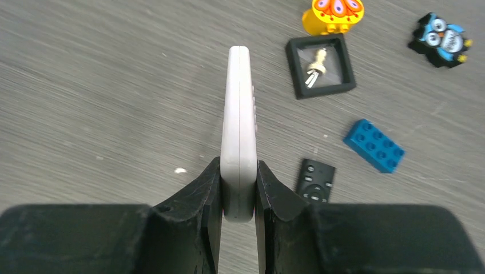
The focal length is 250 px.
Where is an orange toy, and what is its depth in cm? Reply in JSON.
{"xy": [333, 14], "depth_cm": 28.0}
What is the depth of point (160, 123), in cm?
26.7
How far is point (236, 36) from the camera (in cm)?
29.4
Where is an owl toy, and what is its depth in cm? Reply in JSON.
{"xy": [440, 40], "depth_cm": 31.4}
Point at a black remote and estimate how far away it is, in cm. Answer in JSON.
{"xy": [314, 181], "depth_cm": 27.0}
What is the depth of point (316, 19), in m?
0.282
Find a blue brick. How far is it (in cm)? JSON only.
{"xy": [374, 145], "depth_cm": 27.6}
